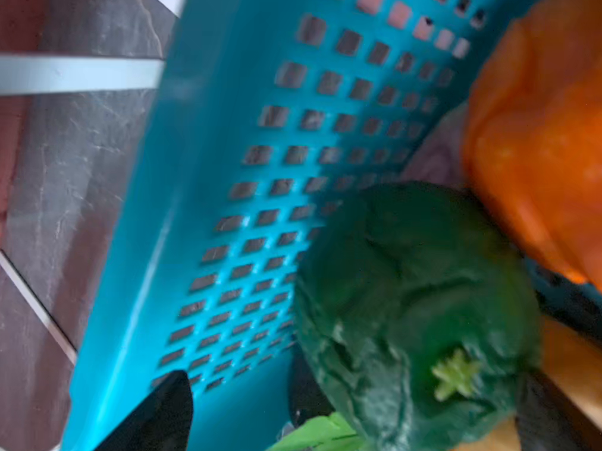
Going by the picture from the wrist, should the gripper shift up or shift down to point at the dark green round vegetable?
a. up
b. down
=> a
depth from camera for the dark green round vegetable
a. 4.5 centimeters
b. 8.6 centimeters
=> b
